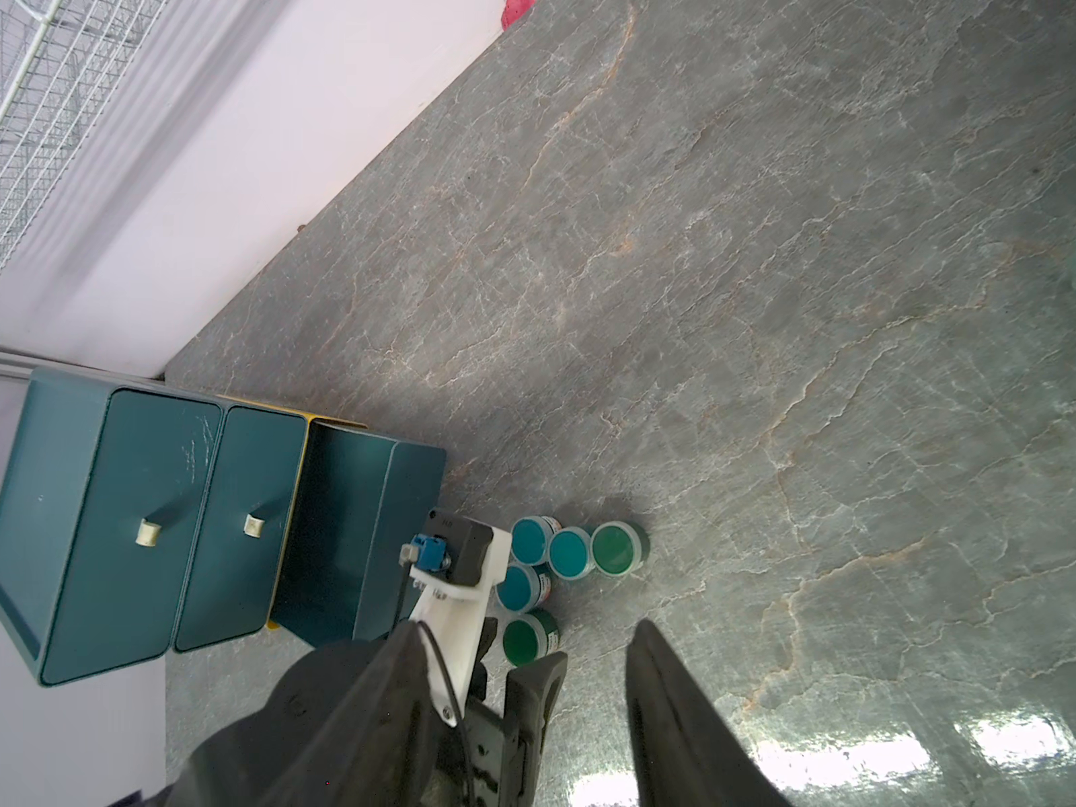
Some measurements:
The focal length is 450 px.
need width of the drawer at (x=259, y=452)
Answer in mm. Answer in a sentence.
The drawer at (x=259, y=452) measures 69 millimetres across.

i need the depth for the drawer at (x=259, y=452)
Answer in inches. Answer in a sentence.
In camera coordinates, the drawer at (x=259, y=452) has a depth of 15.4 inches.

